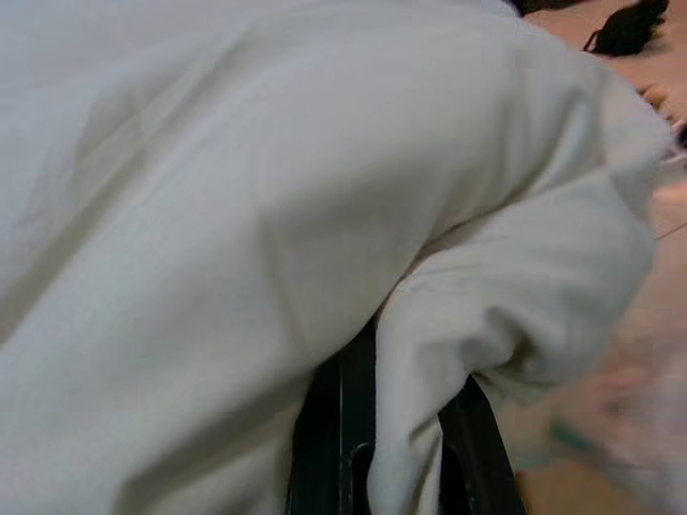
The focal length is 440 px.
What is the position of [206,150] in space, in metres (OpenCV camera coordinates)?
(-0.025, -0.018, 0.078)

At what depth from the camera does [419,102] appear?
0.086 metres

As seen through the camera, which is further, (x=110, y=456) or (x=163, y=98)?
(x=163, y=98)

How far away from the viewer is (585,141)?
10.5cm

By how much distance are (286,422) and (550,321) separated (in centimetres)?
5.4

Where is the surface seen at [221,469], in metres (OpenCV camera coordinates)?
(-0.018, 0.031, 0.062)

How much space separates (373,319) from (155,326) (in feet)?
0.115

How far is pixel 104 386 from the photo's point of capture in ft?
0.200

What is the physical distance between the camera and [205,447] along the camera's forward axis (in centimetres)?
6.1

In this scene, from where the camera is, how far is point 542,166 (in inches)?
4.02

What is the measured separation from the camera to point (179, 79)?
91 millimetres

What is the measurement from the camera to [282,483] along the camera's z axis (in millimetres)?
67

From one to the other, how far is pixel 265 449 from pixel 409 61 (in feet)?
0.260

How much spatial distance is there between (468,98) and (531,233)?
0.104ft

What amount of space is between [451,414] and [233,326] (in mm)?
35

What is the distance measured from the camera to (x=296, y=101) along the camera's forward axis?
0.272 ft

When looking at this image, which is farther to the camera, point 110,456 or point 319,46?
point 319,46

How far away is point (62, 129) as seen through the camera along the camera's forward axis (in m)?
0.085

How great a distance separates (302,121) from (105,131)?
3.9 cm

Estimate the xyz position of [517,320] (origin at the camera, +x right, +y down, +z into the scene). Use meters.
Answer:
(0.033, 0.013, 0.082)

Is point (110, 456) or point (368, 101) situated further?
point (368, 101)
